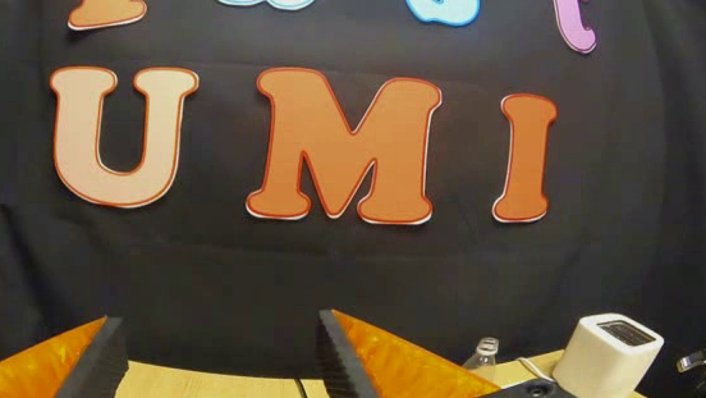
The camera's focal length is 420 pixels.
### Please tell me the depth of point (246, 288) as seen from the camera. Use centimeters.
70.7 centimeters

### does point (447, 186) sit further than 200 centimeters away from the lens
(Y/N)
N

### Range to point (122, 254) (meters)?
0.659 meters

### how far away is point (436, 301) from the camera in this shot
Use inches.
30.7 inches

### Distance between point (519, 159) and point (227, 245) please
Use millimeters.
599 millimeters

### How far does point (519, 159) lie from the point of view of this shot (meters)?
0.783 meters

